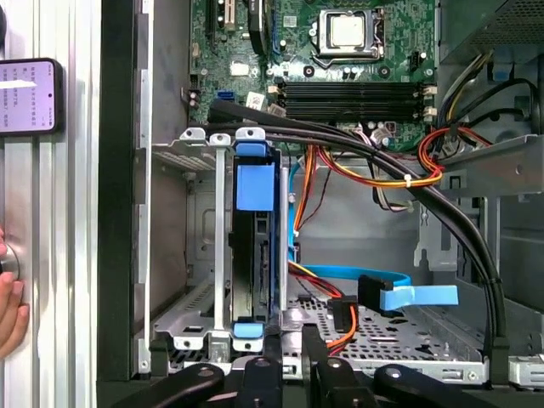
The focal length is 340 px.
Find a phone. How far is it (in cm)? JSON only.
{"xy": [30, 95], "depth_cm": 34.8}
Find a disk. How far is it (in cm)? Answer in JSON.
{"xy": [248, 256], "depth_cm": 19.8}
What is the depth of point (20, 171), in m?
0.362
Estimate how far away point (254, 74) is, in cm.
33.5
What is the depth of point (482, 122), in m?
0.337
